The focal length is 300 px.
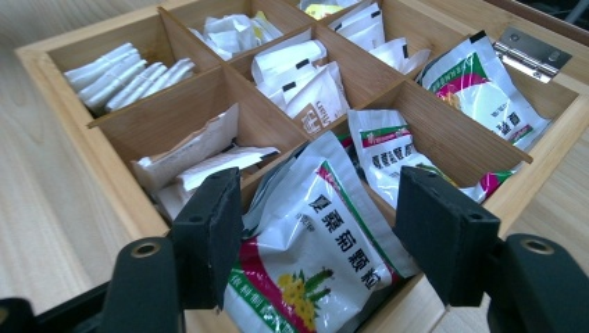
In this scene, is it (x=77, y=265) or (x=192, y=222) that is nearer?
(x=192, y=222)

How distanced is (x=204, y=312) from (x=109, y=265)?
5.01 inches

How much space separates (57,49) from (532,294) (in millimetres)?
221

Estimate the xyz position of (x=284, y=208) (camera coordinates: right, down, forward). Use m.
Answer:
(-0.004, 0.016, 0.117)

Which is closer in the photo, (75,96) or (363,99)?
(75,96)

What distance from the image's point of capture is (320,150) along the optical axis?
12.2 centimetres

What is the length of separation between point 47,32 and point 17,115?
114 millimetres

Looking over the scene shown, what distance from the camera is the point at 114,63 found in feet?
0.559

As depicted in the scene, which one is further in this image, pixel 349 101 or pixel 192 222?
pixel 349 101

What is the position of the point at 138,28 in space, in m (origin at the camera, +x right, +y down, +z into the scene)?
(-0.096, -0.085, 0.185)

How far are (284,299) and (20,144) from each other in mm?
231

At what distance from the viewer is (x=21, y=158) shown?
211mm

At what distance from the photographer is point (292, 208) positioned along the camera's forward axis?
0.117m

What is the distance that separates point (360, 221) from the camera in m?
0.120

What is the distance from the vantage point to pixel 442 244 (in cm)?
7.3

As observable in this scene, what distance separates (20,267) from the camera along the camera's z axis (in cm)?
17.0

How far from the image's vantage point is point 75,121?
136 mm

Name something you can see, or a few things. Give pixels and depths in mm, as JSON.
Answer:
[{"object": "metal hinge", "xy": [528, 52], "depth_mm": 181}, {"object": "green-and-white sachet", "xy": [320, 243], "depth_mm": 116}]
